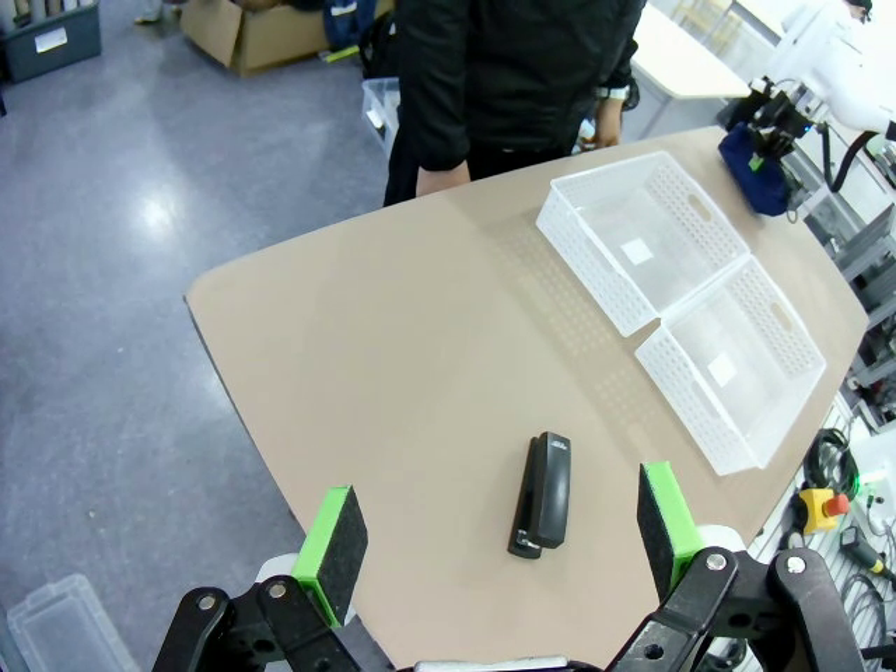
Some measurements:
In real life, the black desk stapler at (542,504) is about 12 cm long.
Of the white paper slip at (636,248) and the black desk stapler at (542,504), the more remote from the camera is the white paper slip.
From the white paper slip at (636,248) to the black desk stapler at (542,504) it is 43 cm.
